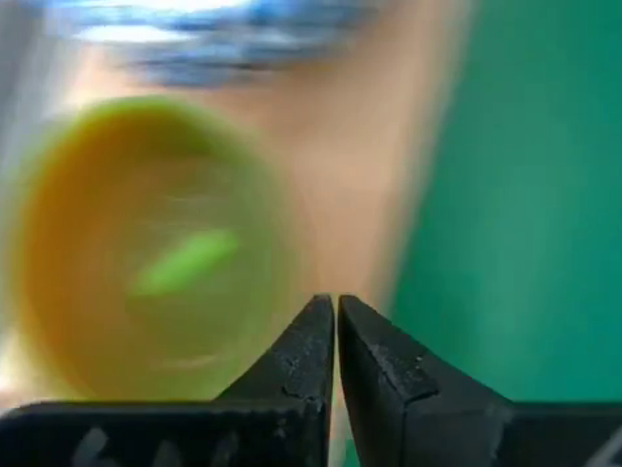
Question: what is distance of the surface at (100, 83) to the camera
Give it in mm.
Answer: 266 millimetres

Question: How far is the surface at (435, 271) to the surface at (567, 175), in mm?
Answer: 88 millimetres

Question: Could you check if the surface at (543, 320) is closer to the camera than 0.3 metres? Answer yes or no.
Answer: yes

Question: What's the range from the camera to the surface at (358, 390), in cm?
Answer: 8 centimetres

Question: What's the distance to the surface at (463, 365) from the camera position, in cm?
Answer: 24 centimetres

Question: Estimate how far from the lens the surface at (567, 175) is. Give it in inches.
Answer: 9 inches

